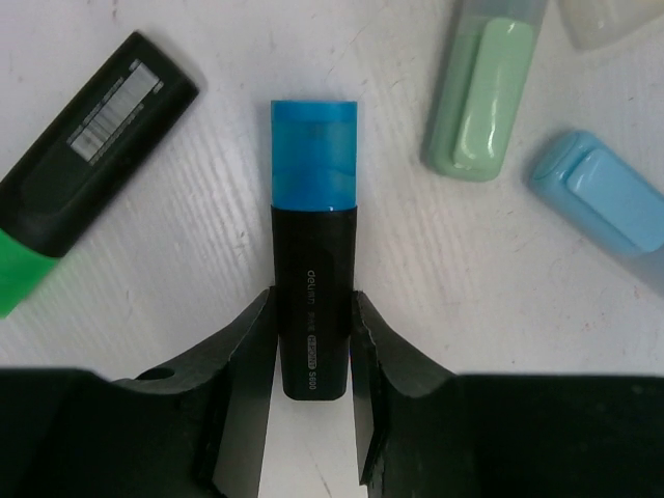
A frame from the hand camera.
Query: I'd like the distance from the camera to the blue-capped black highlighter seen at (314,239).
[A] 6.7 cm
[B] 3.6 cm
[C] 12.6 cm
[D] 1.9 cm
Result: C
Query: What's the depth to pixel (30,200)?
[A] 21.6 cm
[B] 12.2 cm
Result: B
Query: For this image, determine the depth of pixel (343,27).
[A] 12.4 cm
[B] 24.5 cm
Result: A
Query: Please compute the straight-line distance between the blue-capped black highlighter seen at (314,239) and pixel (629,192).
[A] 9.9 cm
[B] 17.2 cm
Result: A
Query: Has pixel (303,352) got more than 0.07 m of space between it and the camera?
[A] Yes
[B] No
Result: A
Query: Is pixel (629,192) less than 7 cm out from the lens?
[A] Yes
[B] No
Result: B
